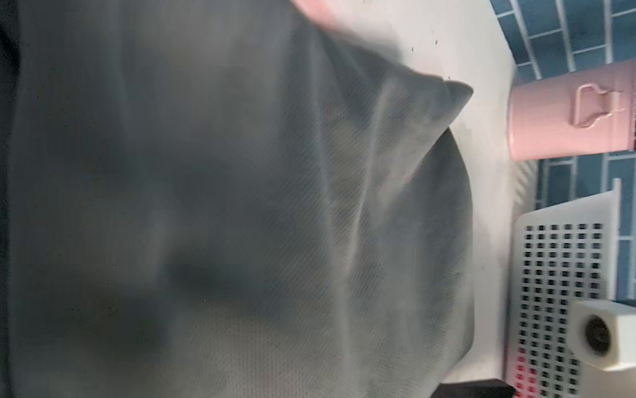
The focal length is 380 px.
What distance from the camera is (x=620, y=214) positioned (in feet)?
2.233

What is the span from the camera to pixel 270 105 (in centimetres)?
12.7

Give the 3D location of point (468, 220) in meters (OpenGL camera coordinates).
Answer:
(0.079, -0.013, -0.210)

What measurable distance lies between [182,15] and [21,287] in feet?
0.268

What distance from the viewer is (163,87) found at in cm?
10.6

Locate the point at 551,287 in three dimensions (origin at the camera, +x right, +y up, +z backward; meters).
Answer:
(0.285, -0.105, -0.481)

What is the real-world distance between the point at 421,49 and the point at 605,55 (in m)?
0.442

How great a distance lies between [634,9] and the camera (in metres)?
0.508

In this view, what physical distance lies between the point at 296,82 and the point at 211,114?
3.4 cm

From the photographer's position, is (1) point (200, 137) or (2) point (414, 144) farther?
(2) point (414, 144)

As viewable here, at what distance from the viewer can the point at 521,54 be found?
0.599 m

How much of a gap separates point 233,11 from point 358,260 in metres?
0.094

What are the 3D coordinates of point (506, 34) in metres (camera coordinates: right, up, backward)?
(0.248, 0.200, -0.563)

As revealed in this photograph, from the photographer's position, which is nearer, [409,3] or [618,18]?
[409,3]

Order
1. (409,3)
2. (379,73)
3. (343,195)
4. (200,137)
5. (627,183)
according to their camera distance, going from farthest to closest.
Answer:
(627,183)
(409,3)
(379,73)
(343,195)
(200,137)

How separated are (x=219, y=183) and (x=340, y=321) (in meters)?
0.062

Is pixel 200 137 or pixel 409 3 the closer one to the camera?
pixel 200 137

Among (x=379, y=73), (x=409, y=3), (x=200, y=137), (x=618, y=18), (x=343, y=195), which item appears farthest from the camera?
(x=618, y=18)

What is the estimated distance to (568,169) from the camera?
742mm

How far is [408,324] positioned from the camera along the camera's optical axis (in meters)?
0.171

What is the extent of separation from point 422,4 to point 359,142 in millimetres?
188

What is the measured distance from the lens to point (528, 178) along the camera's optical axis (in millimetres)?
641

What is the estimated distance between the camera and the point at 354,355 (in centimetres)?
14.0
